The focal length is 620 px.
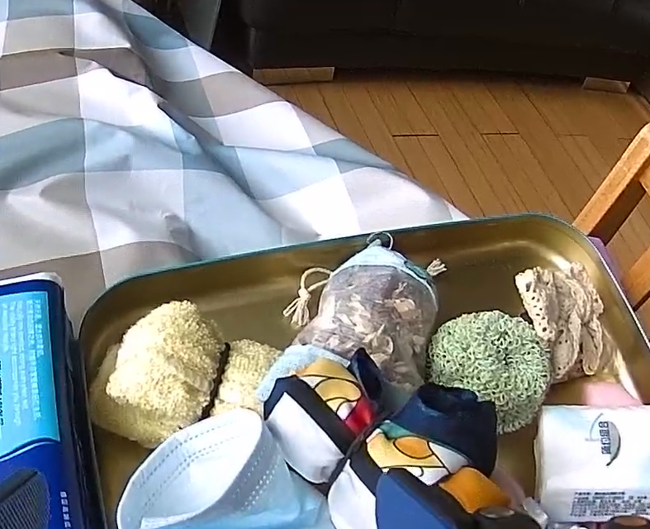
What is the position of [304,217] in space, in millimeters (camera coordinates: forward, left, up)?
(400, 13, 30)

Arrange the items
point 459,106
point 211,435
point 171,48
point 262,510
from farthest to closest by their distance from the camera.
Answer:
point 459,106
point 171,48
point 211,435
point 262,510

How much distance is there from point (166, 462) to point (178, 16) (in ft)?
3.493

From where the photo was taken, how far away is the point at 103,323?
0.281 meters

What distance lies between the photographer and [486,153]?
3.492 ft

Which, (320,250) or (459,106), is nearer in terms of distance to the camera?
(320,250)

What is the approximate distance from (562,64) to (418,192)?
3.278 feet

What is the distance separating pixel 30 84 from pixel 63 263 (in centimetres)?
17.6

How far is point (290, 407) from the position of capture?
213 millimetres

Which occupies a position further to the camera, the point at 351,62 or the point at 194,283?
the point at 351,62

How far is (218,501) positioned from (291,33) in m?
0.922

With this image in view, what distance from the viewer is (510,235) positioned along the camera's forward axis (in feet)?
1.186

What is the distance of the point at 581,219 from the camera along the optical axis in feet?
1.385

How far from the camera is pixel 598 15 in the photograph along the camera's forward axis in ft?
3.532

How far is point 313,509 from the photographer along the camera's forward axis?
0.660 feet

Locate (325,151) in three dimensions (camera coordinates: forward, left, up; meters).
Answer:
(0.446, -0.002, 0.082)

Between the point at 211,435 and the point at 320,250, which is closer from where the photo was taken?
the point at 211,435

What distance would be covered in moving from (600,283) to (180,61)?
395mm

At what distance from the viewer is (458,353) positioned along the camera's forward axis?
27.4 centimetres

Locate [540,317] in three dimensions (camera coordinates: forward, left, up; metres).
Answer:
(0.269, -0.099, -0.022)

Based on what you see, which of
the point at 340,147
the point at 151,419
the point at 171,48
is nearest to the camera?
the point at 151,419

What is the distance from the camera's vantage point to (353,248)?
0.325 meters

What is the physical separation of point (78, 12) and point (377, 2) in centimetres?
58.5
